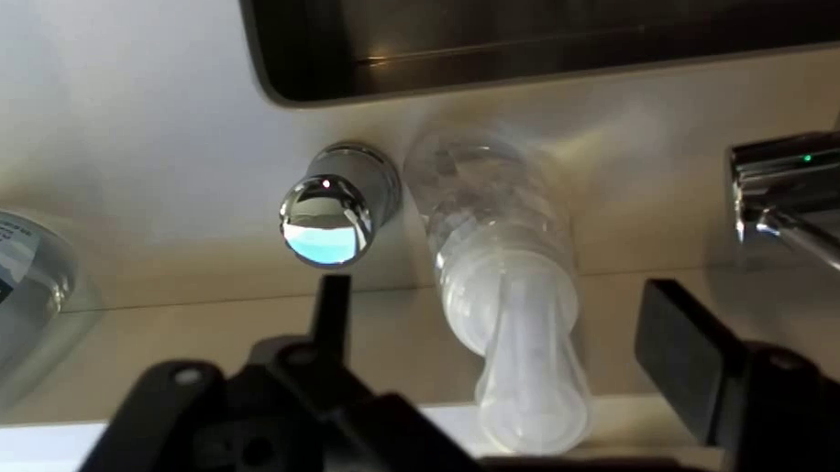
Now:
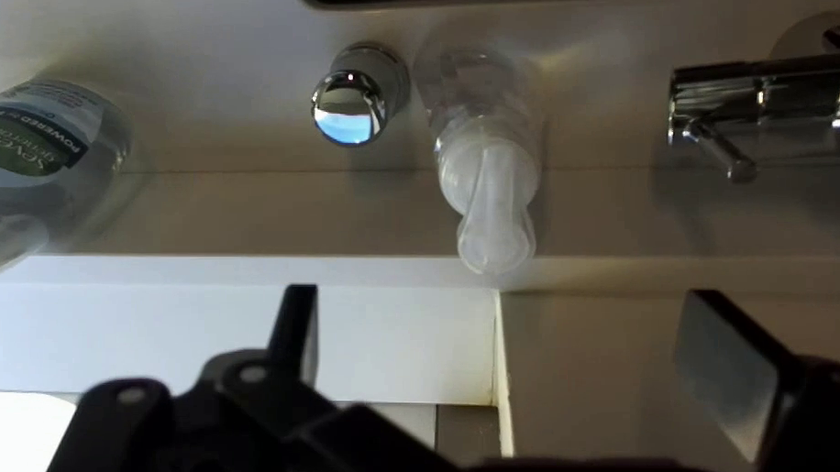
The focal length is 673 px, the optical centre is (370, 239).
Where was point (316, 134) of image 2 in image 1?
[289, 254]
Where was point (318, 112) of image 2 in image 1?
[289, 228]
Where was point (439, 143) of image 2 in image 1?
[441, 258]
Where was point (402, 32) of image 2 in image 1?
[388, 127]
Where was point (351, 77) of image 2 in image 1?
[327, 184]
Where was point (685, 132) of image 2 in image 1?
[760, 225]
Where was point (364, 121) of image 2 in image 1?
[347, 235]
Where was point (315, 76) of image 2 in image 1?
[287, 184]
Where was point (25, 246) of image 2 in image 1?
out of view
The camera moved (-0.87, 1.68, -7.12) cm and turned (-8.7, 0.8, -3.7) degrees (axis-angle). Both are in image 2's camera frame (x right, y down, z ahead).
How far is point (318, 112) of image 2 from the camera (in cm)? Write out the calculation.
Match in image 1: (289, 228)
Lens distortion: small
Corrected for the turn = (289, 228) rotated by (8.7, -0.8, 3.7) degrees = (282, 119)
Shift in x = 282 - 318 = -36 px
Pixels from centre = 282 - 370 = -88 px
Depth = (focal length × move right - pixels from centre × move ahead) / shift = (673 × (-0.87) - (-88) × (-7.12)) / (-36) = (-585.51 - 626.56) / (-36) = -1212.07 / (-36) = 33.7 cm
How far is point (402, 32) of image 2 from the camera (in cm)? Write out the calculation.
Match in image 1: (388, 127)
Lens distortion: small
Corrected for the turn = (388, 127) rotated by (8.7, -0.8, 3.7) degrees = (390, 20)
Shift in x = 390 - 402 = -12 px
Pixels from centre = 390 - 370 = 20 px
Depth = (focal length × move right - pixels from centre × move ahead) / shift = (673 × (-0.87) - 20 × (-7.12)) / (-12) = (-585.51 - (-142.4)) / (-12) = -443.11 / (-12) = 36.9 cm
